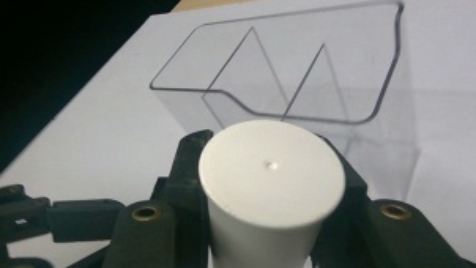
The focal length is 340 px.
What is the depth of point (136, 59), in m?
0.510
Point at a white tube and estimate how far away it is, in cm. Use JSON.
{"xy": [271, 210], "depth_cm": 6.8}
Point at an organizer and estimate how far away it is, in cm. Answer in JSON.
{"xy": [298, 81], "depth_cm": 21.6}
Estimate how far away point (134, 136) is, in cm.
37.5
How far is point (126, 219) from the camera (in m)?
0.071
